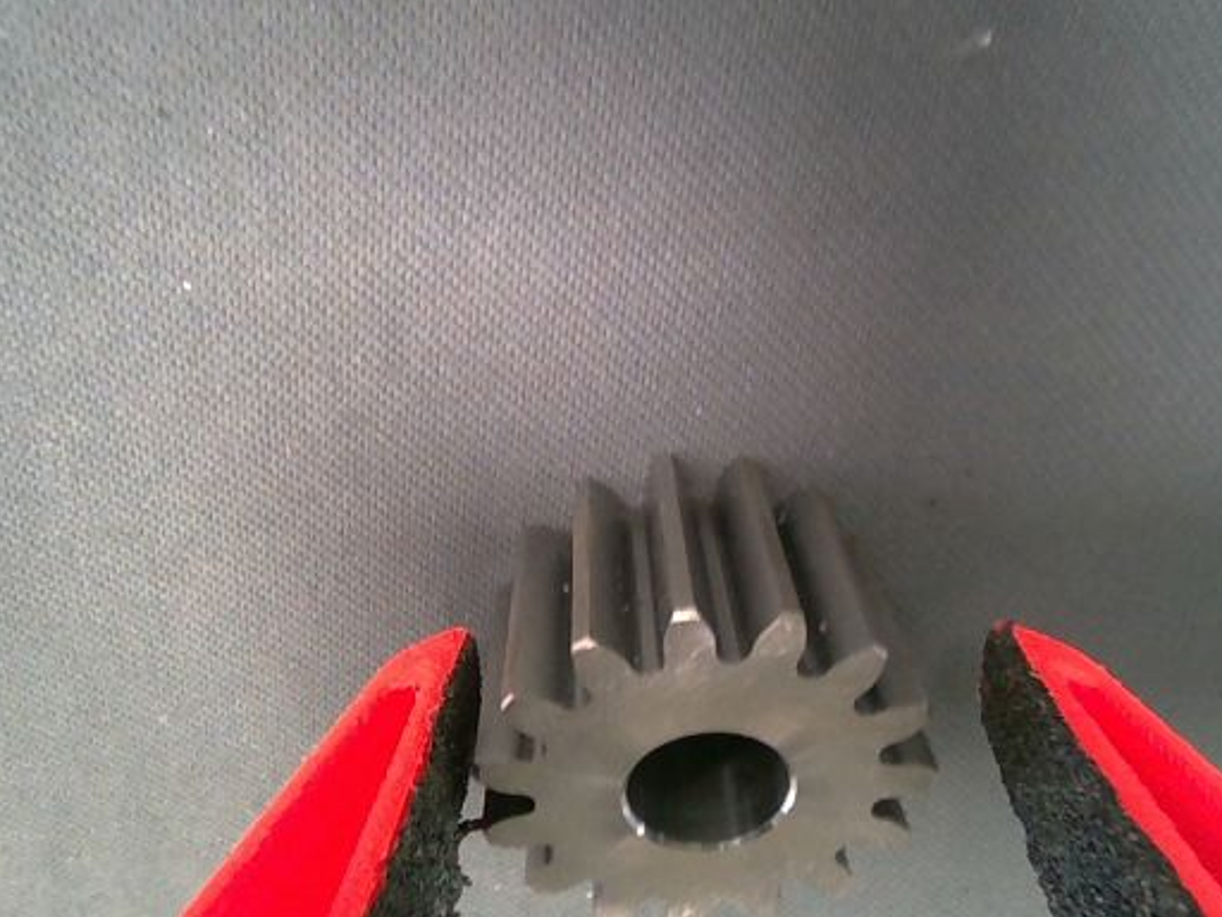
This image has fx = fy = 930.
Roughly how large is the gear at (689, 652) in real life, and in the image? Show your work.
Actual span ≈ 4.4 cm
Endpoints: (661, 459), (726, 901)
Span in pixels = √((726 - 661)² + (901 - 459)²) = 447 px
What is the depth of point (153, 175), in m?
0.079
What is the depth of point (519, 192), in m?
0.082
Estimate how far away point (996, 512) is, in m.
0.100
